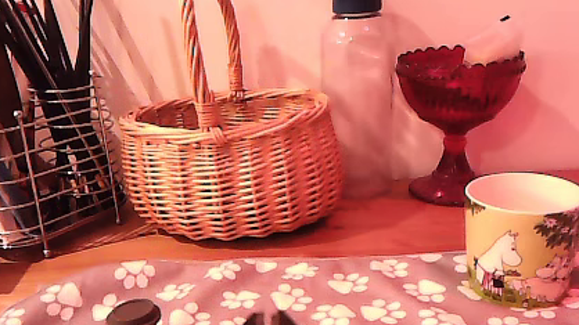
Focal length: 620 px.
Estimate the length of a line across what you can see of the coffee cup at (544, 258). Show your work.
Physical size ≈ 10.1 cm
Endpoints: (544, 174), (544, 306)
Size in pixels = 306 - 174 = 132 px
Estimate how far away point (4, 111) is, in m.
0.57
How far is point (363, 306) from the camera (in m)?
0.46
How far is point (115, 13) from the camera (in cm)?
67.5
